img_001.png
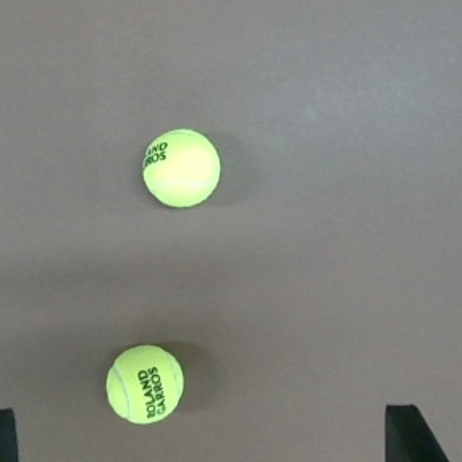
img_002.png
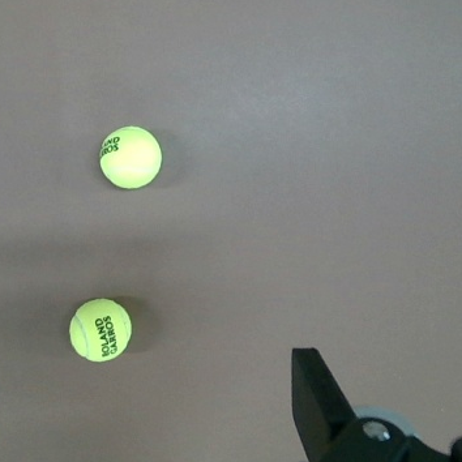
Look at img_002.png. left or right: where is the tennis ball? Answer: Left
